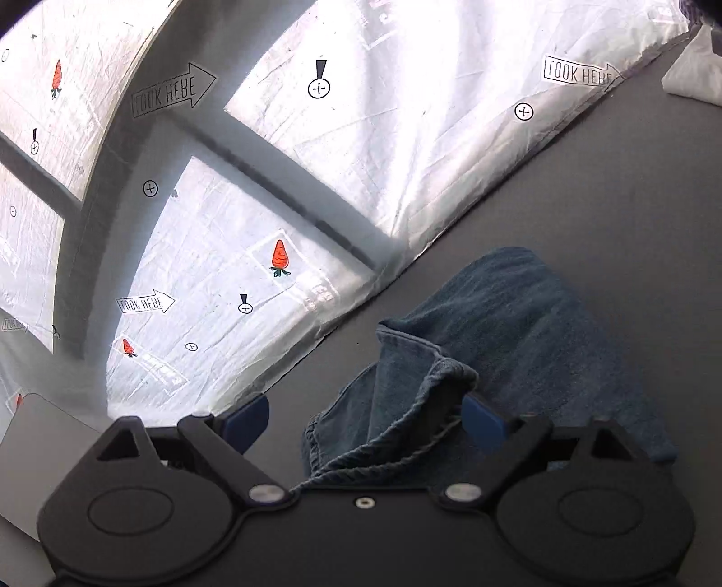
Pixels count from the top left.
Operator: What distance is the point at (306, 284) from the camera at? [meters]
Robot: 0.552 m.
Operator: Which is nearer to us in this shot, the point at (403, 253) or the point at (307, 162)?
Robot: The point at (307, 162).
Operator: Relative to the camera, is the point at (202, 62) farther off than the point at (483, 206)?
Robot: No.
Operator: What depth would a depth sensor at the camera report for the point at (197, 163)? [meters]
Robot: 0.395 m.
